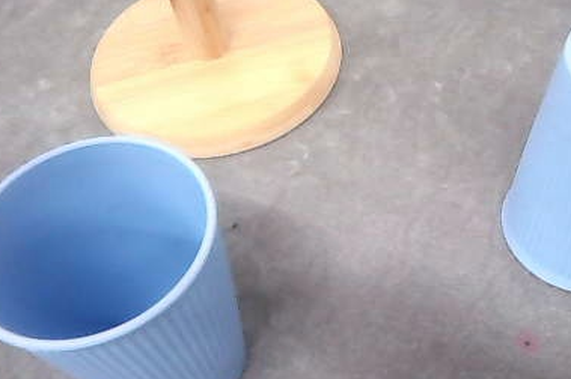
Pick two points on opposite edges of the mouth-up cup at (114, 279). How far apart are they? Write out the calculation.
Real size ≈ 8.1 cm
Opposite edges: (67, 372), (180, 153)
Size in the image = √((180 - 67)² + (372 - 153)²) = 246 px
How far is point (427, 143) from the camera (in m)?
0.375
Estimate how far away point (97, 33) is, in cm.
44.4
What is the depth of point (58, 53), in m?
0.436
